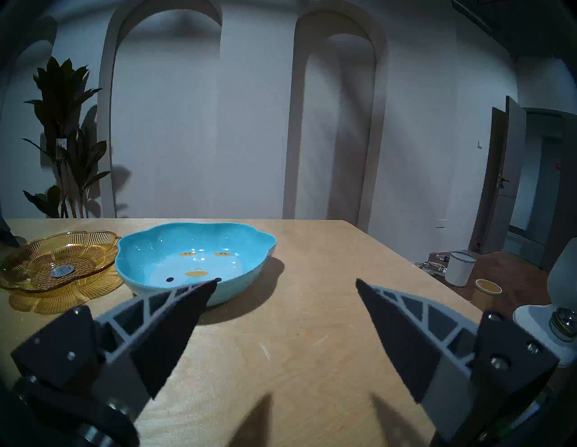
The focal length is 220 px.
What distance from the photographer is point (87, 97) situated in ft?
3.357

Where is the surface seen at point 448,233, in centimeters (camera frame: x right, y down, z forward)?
(198.6, 12.6, 247.0)

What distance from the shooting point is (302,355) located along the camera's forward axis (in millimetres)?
205

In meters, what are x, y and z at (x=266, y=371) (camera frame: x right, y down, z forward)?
(-0.017, 0.133, 0.185)

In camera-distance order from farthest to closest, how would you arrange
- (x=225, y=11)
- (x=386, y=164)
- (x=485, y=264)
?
(x=485, y=264) → (x=386, y=164) → (x=225, y=11)

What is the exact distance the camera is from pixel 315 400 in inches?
6.30

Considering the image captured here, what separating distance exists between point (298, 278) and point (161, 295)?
0.903ft

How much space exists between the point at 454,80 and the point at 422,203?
4.070ft

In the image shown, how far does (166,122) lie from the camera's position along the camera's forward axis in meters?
1.487

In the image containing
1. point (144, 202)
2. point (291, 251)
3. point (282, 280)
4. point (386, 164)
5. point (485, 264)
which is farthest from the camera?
point (485, 264)

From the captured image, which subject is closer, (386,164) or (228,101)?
(228,101)

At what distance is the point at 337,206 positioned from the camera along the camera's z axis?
6.603ft

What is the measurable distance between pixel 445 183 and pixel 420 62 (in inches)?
45.41

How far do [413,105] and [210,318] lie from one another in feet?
7.165

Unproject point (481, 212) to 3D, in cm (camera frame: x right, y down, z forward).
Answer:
(256.2, -14.2, 251.0)

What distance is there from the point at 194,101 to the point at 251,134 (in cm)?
50.5

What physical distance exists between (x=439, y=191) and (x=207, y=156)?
7.086ft

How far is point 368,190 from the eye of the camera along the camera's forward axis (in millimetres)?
1911

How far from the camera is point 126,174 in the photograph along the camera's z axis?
4.967ft

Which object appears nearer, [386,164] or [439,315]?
[439,315]

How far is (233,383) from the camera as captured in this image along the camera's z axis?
6.69 inches

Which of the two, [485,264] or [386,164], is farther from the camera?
[485,264]

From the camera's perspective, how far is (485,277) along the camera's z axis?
1.870 metres
